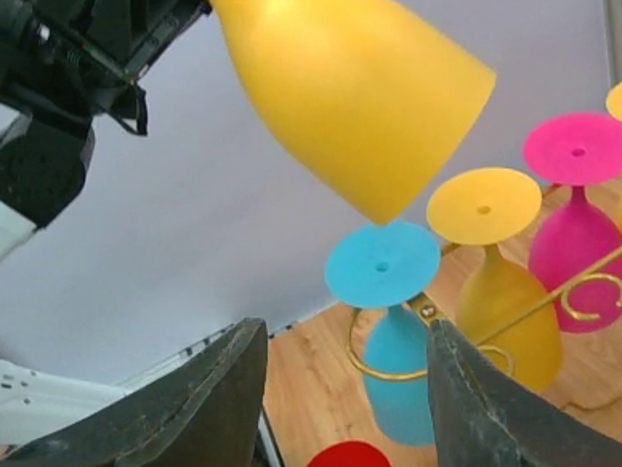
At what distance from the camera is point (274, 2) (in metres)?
0.241

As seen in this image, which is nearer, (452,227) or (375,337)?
(452,227)

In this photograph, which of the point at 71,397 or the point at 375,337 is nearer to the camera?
the point at 375,337

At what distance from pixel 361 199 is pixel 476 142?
2.429 feet

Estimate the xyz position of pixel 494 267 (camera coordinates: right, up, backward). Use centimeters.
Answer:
(13.0, -2.4, -43.1)

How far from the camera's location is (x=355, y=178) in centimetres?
24.9

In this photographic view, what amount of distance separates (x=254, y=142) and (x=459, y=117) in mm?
634

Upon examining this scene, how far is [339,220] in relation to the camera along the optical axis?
94.0 centimetres

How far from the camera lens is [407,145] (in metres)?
0.235

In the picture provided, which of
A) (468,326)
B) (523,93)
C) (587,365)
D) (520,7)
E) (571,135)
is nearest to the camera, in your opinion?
(571,135)

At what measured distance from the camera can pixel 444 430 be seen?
0.367 feet

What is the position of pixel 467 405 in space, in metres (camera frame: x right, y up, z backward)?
(0.023, -0.026, -0.090)

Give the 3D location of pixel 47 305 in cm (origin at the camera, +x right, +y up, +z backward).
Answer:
(-35.3, -9.8, -87.2)

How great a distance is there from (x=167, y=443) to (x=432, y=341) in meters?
0.070

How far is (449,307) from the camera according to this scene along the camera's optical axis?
82.6 centimetres

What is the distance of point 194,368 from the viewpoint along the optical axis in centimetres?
11.0

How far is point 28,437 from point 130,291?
343mm

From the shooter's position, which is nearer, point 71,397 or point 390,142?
point 390,142

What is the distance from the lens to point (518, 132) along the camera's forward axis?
3.145 ft

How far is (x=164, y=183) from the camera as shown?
0.840 m

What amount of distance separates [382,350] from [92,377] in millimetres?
638

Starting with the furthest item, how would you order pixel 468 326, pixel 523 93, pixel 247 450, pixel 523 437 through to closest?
pixel 523 93 → pixel 468 326 → pixel 247 450 → pixel 523 437

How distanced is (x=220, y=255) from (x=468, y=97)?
709 mm
